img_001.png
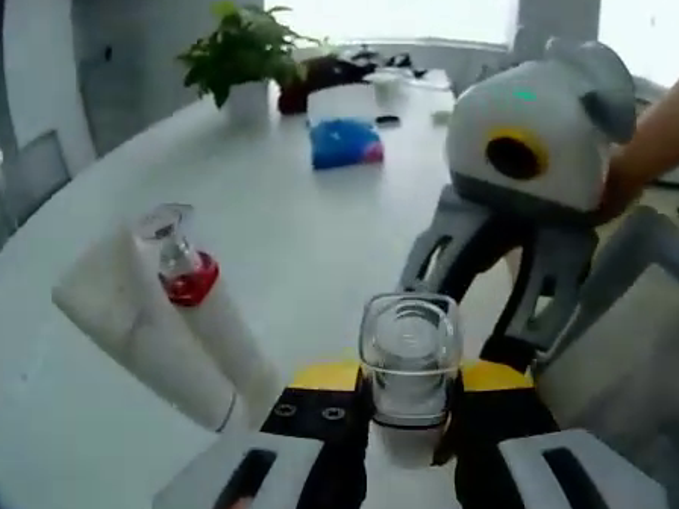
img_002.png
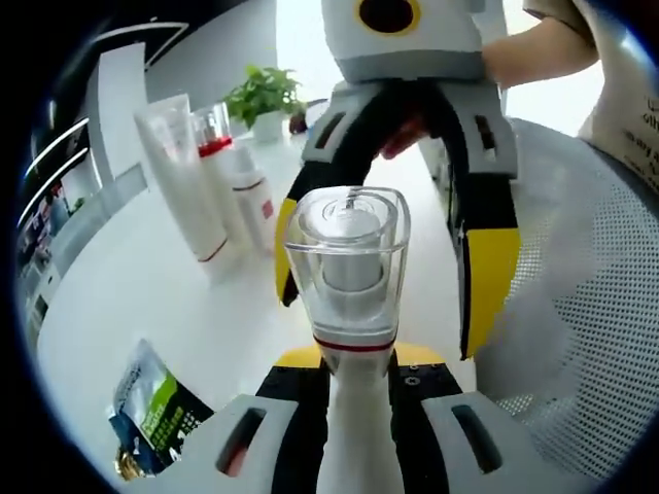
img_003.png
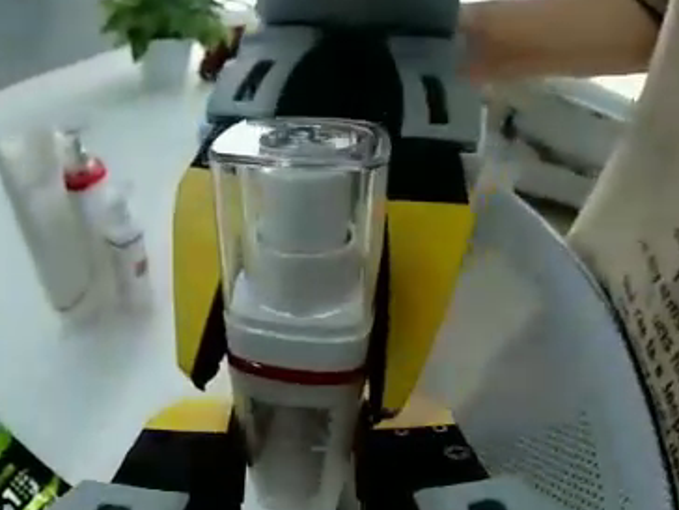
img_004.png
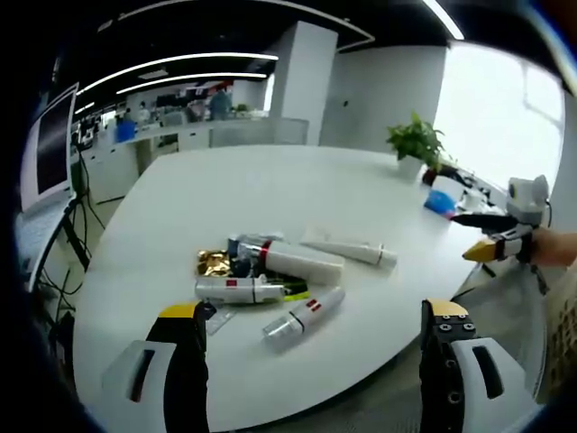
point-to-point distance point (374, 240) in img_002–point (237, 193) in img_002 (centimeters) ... 16.8
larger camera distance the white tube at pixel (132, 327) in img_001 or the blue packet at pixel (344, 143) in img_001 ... blue packet
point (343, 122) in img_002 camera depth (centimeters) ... 9.8
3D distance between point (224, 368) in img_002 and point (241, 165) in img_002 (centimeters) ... 16.3
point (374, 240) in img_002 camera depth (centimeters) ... 5.5
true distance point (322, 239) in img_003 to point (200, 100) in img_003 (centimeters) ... 87.9
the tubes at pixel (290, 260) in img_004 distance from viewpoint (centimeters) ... 27.5
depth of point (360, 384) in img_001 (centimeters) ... 9.7
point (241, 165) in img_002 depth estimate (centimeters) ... 15.5
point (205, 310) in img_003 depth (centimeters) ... 7.8
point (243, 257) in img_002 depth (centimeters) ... 22.2
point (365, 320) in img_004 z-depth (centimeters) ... 23.8
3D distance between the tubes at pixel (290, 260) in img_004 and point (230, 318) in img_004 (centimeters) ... 12.2
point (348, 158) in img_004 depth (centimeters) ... 105.6
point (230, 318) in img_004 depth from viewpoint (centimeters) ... 21.3
